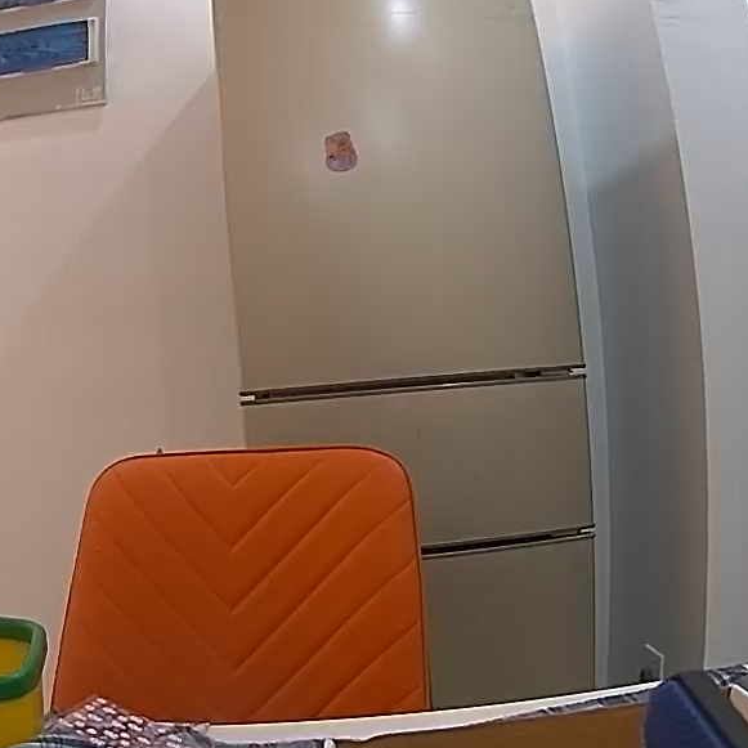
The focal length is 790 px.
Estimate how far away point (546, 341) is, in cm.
114.7
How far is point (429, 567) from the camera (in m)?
1.158
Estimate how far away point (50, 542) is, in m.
1.676
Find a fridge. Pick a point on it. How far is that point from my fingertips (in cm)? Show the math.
Where the fingertips would meet: pixel (304, 650), depth ≈ 13.1 cm
Fridge: pixel (390, 151), depth ≈ 112.6 cm
Ahead = object depth − fingertip depth = 112.6 − 13.1 = 99.5 cm
Right of the fingertips ≈ 12.7 cm
Down from the fingertips ≈ -47.3 cm
Total distance = √(ahead² + right² + down²) = √(99.5² + 12.7² + (-47.3)²) = 110.9 cm
